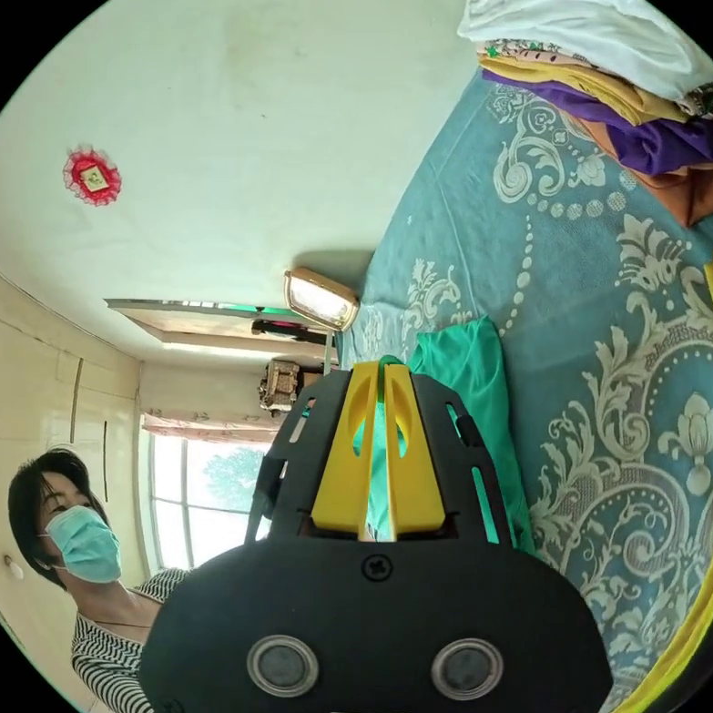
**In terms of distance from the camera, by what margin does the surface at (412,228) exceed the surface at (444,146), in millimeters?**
176 millimeters

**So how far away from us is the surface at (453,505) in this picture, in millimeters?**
57 millimeters

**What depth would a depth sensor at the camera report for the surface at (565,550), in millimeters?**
139 millimeters

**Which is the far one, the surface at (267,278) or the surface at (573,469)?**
The surface at (267,278)

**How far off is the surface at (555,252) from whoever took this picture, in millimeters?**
205 millimeters

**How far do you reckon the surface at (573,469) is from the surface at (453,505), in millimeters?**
206 millimeters

